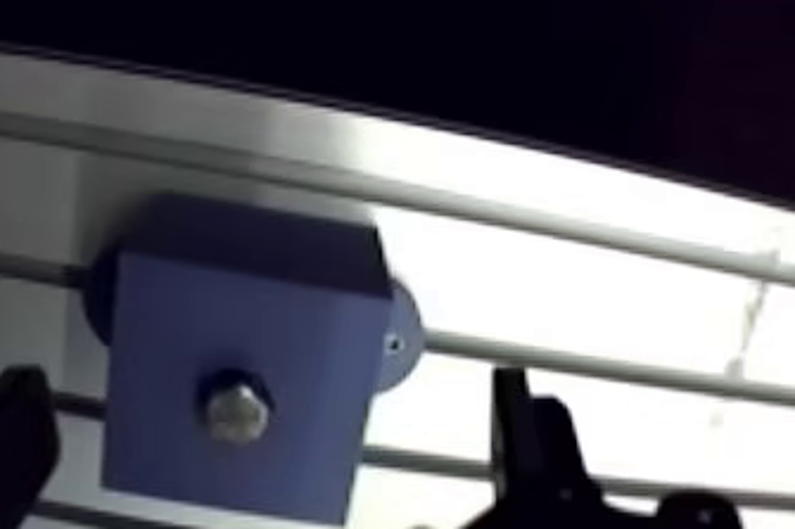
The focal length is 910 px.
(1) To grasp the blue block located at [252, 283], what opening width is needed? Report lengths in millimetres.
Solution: ~74 mm
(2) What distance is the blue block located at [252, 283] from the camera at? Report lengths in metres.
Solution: ~0.237 m
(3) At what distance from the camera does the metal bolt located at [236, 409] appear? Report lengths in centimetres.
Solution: ~24.0 cm
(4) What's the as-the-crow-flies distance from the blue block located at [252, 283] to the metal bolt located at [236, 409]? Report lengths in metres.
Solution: ~0.034 m
